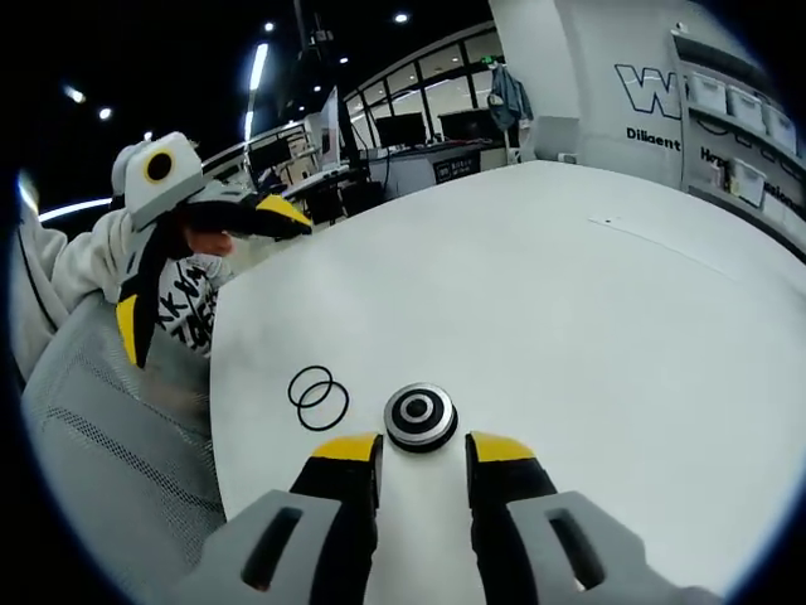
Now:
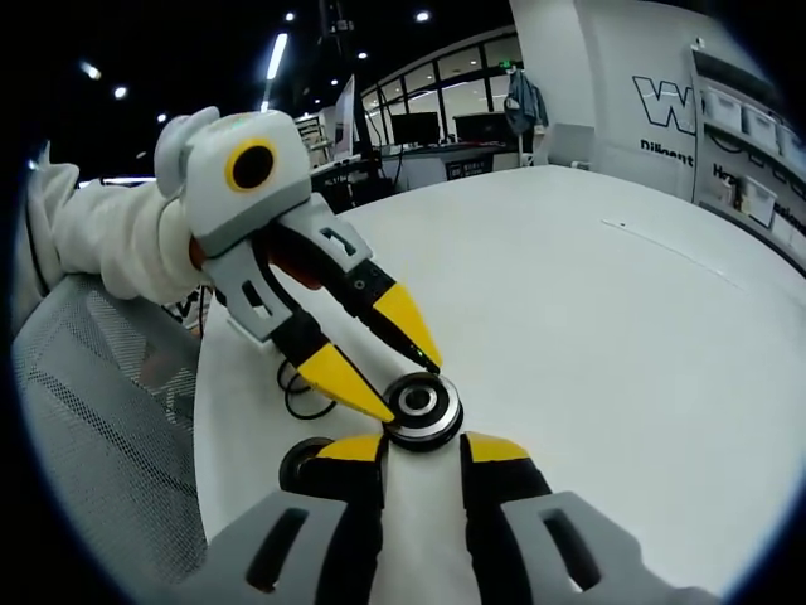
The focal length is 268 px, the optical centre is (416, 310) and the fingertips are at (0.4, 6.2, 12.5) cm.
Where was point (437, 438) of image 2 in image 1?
[435, 441]
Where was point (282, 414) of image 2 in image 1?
[297, 427]
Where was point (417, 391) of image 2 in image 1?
[416, 400]
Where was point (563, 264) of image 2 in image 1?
[552, 268]
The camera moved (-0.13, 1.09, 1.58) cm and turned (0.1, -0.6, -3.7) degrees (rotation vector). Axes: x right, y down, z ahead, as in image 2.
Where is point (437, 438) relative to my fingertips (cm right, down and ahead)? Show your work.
Match in image 1: (435, 441)
Lens distortion: small
Without the rotation = (435, 441) rotated by (-0.1, 0.6, 3.7) degrees = (429, 443)
Parallax in x = 429 - 437 = -8 px, too small to triangulate
Depth by eye ≈ 11.6 cm
Right of the camera ≈ 1.0 cm
Down from the camera ≈ 6.1 cm
Offset = (right, down, depth) - fingertips = (1.0, 6.1, 11.6) - (0.4, 6.2, 12.5) = (0.6, -0.1, -0.9) cm
Between the fingers? yes
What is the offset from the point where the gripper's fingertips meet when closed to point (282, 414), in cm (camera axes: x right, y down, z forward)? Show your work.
Match in image 1: (297, 427)
Lens distortion: significant, but it mostly cancels in the depth
Without the rotation = (297, 427) rotated by (-0.1, 0.6, 3.7) degrees = (293, 419)
Parallax in x = 293 - 282 = 11 px
Pixels from centre = 293 - 416 = -123 px
Depth = (focal length * move right - pixels from centre * move ahead) / parallax = (268 * (-0.13) - (-123) * 1.58) / 11 = (-34.84 - (-194.34)) / 11 = 159.5 / 11 = 14.5 cm
Right of the camera ≈ -8.4 cm
Down from the camera ≈ 6.6 cm
Offset = (right, down, depth) - fingertips = (-8.4, 6.6, 14.5) - (0.4, 6.2, 12.5) = (-8.8, 0.4, 2.0) cm
Between the fingers? no
